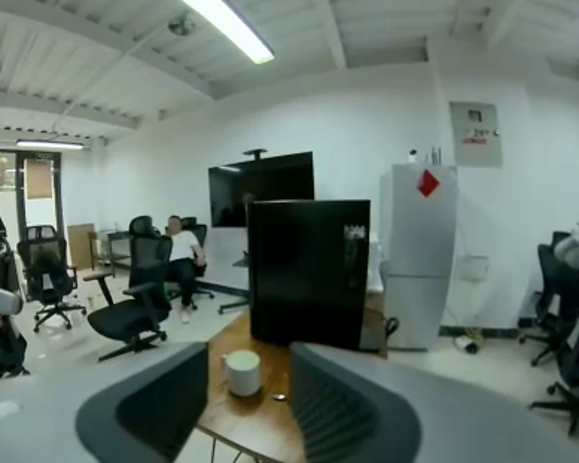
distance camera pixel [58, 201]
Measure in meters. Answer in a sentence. From the lens, pixel [58, 201] is about 3.30 m away.
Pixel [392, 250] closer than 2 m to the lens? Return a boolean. True
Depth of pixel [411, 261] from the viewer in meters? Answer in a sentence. The camera depth at pixel [411, 261] is 1.65 m.
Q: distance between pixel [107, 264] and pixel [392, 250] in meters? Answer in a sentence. In the real scene, pixel [107, 264] and pixel [392, 250] are separated by 5.05 m, point to point.
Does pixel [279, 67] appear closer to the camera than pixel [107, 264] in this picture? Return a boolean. True
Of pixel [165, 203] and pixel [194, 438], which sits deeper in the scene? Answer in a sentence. Of pixel [165, 203] and pixel [194, 438], the more remote from the camera is pixel [165, 203].
